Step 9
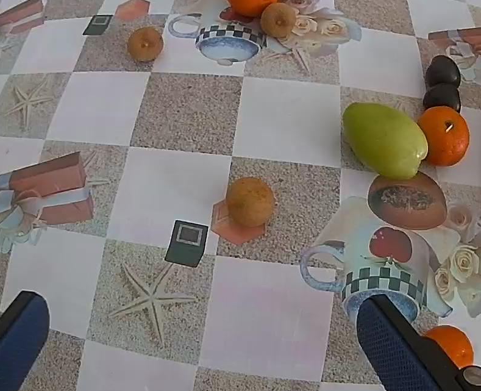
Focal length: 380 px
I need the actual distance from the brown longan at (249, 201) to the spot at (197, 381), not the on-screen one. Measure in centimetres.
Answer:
10.1
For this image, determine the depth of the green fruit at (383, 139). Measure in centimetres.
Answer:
19.4
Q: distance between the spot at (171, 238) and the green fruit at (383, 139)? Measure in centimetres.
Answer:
13.1
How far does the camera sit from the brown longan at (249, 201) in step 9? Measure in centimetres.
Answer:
19.5
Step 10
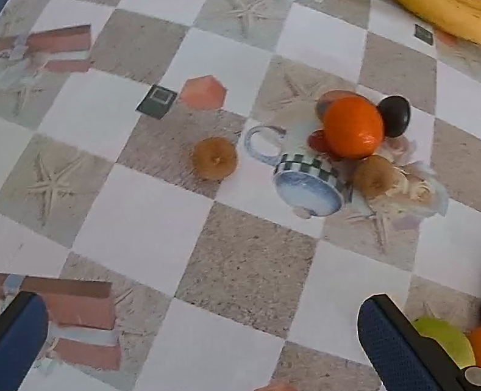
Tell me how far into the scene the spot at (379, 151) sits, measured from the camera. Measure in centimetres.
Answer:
24.6
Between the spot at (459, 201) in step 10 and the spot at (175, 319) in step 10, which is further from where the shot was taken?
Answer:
spot at (459, 201) in step 10
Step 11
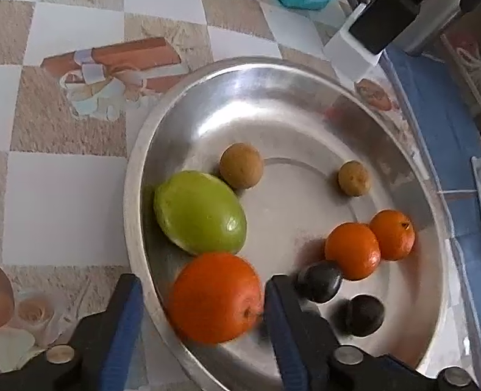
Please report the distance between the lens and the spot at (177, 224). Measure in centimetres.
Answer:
17.3
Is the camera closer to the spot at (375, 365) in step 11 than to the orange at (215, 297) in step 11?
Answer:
yes
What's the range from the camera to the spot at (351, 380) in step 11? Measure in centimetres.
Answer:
7.5
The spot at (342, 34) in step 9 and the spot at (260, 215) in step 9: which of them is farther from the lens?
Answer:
spot at (342, 34) in step 9
